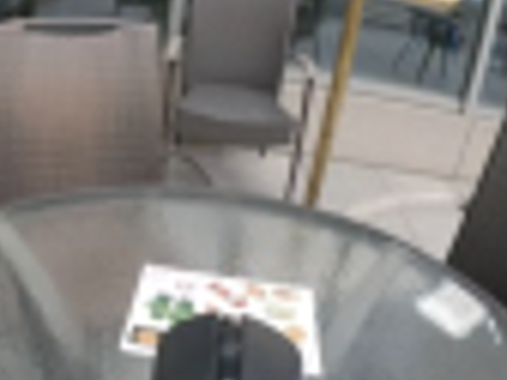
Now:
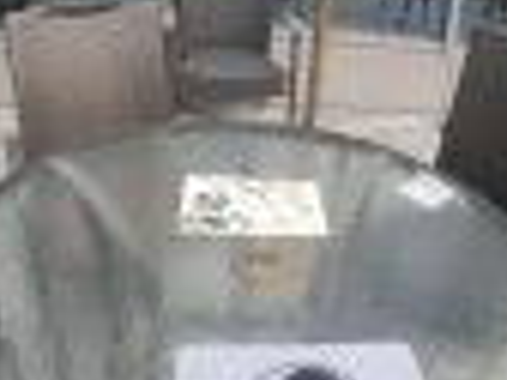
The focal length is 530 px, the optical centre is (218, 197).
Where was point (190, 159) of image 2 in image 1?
[164, 233]
